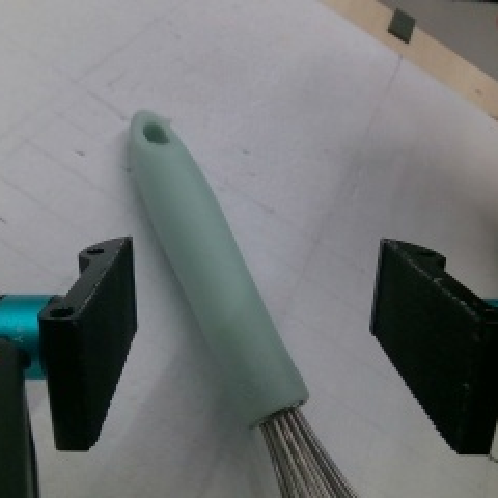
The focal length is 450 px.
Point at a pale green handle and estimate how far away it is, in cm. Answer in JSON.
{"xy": [264, 380], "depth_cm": 12.9}
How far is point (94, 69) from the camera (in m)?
0.206
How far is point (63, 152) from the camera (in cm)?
17.8
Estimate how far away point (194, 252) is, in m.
0.151
